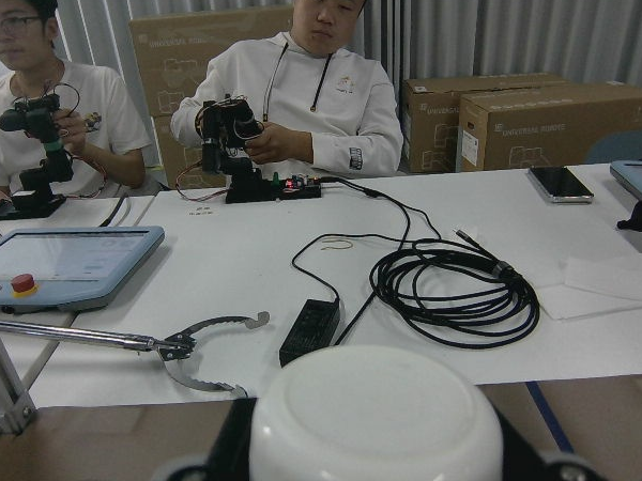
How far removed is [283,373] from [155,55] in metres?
2.712

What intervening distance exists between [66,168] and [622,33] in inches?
127.49

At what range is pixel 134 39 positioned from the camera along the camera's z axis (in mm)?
2475

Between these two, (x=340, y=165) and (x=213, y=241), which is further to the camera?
(x=340, y=165)

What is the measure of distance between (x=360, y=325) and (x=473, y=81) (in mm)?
2611

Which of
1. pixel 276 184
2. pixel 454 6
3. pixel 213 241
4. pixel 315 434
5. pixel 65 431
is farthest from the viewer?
pixel 454 6

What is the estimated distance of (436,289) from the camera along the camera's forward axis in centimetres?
70.5

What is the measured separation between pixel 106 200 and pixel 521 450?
3.510 ft

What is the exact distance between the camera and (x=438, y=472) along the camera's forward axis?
95 mm

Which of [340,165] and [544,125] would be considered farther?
[544,125]

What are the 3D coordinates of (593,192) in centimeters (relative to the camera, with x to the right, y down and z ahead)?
(52.4, -9.2, 94.3)

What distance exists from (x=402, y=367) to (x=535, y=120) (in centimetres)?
255.5

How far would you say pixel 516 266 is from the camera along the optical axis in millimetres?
744

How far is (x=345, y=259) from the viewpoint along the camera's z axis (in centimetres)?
79.5

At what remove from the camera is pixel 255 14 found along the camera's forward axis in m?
2.473

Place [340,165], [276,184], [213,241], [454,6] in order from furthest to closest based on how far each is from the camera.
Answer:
[454,6] > [340,165] > [276,184] > [213,241]

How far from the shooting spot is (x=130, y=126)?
134.4 centimetres

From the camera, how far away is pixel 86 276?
29.13 inches

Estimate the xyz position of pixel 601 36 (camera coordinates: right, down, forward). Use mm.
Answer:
(1704, -1238, 2958)

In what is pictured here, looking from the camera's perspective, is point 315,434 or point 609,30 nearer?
point 315,434

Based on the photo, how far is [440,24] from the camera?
2.877 metres

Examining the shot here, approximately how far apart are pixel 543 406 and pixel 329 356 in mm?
364

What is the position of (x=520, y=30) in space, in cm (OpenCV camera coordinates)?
(118.8, -125.3, 291.8)
